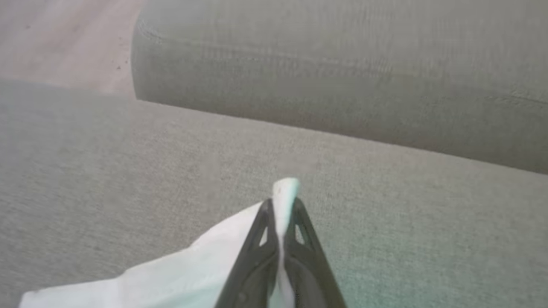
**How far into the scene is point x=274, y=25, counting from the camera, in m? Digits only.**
0.302

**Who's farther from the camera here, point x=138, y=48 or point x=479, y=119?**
point x=138, y=48

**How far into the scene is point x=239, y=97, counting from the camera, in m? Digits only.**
0.316

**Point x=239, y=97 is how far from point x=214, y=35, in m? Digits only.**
0.064

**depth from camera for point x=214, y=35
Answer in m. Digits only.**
0.309

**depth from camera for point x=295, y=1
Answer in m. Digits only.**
0.309

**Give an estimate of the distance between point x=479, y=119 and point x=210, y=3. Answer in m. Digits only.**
0.287

